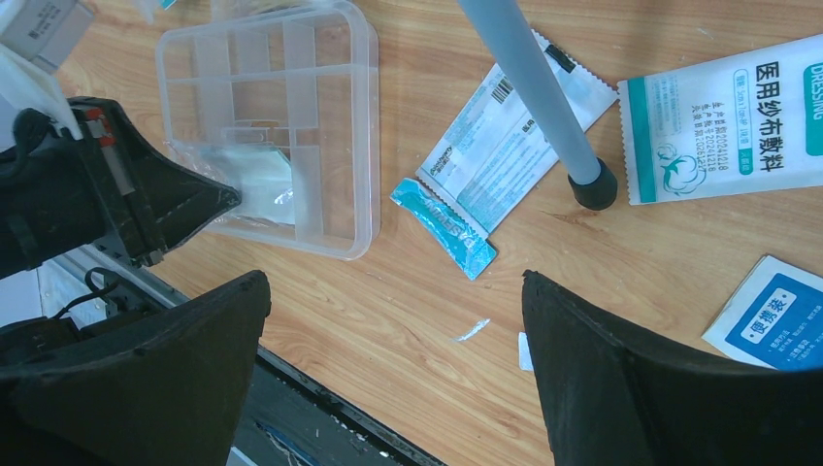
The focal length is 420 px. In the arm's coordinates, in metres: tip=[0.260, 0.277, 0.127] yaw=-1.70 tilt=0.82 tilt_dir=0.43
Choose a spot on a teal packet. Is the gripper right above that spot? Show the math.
Teal packet: pixel (473, 252)
Where the gripper would land: (492, 226)
Gap right in the picture ≈ -0.012 m
Gap up in the picture ≈ -0.017 m
Picture right, in the arm's axes = (cos(yaw), sin(yaw)) = (cos(-1.70), sin(-1.70)) = (-0.129, -0.992)
Picture up, in the arm's axes = (-sin(yaw), cos(yaw)) = (0.992, -0.129)
Move = gap right · picture right + gap up · picture up = -0.012 · (-0.129, -0.992) + (-0.017) · (0.992, -0.129) = (-0.015, 0.014) m
Goal = tip + move = (0.260, 0.277) + (-0.015, 0.014) = (0.245, 0.291) m
Distance to move = √((-0.015)² + 0.014²) = 0.021 m
Lined up (within 0.02 m)? 0.021 ≥ 0.02, so no
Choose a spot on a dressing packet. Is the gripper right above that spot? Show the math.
Dressing packet: pixel (721, 116)
Where the gripper would land: (492, 226)
Gap right in the picture ≈ 0.101 m
Gap up in the picture ≈ 0.059 m
Picture right, in the arm's axes = (cos(yaw), sin(yaw)) = (cos(-1.70), sin(-1.70)) = (-0.129, -0.992)
Picture up, in the arm's axes = (-sin(yaw), cos(yaw)) = (0.992, -0.129)
Move = gap right · picture right + gap up · picture up = 0.101 · (-0.129, -0.992) + 0.059 · (0.992, -0.129) = (0.045, -0.108) m
Goal = tip + move = (0.260, 0.277) + (0.045, -0.108) = (0.305, 0.169) m
Distance to move = √(0.045² + (-0.108)²) = 0.117 m
Lined up (within 0.02 m)? 0.117 ≥ 0.02, so no
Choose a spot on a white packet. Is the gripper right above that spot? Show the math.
White packet: pixel (492, 155)
Where the gripper would land: (492, 226)
Gap right in the picture ≈ -0.001 m
Gap up in the picture ≈ 0.040 m
Picture right, in the arm's axes = (cos(yaw), sin(yaw)) = (cos(-1.70), sin(-1.70)) = (-0.129, -0.992)
Picture up, in the arm's axes = (-sin(yaw), cos(yaw)) = (0.992, -0.129)
Move = gap right · picture right + gap up · picture up = -0.001 · (-0.129, -0.992) + 0.040 · (0.992, -0.129) = (0.040, -0.004) m
Goal = tip + move = (0.260, 0.277) + (0.040, -0.004) = (0.300, 0.273) m
Distance to move = √(0.040² + (-0.004)²) = 0.040 m
Lined up (within 0.02 m)? 0.040 ≥ 0.02, so no
